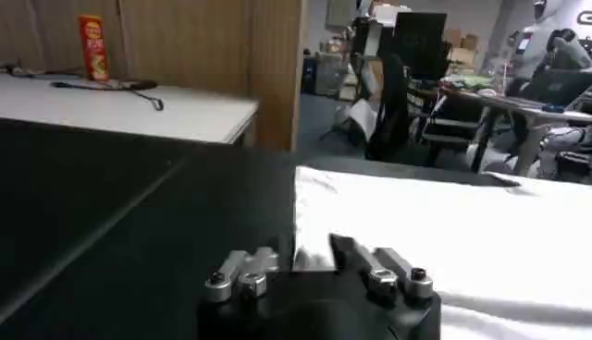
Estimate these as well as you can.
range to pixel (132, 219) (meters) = 0.32
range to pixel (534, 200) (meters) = 0.44
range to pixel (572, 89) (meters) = 1.56
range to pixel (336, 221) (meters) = 0.35
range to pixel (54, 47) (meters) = 1.29
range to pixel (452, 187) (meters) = 0.47
